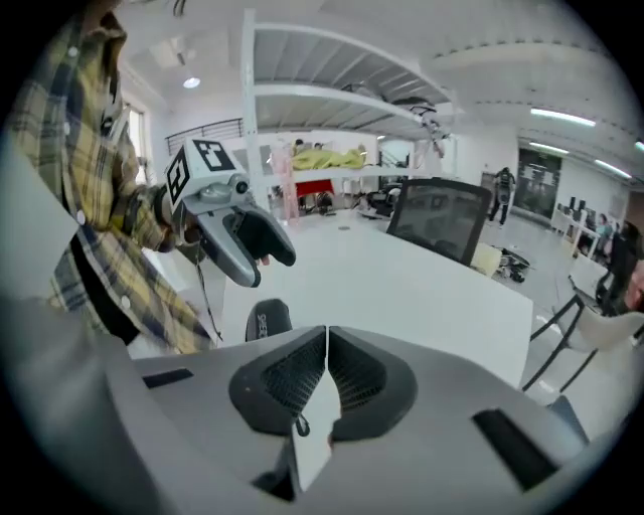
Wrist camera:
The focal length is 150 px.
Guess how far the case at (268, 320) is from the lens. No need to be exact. ~21 cm
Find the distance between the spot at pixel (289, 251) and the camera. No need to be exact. ~20 cm
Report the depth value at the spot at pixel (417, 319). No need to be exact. ~25 cm
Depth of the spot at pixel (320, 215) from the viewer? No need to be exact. ~141 cm
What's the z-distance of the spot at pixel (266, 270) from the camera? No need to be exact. ~45 cm
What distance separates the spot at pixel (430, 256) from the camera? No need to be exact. ~41 cm
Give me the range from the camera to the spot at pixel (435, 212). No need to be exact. ~65 cm
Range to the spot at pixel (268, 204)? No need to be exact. ~69 cm
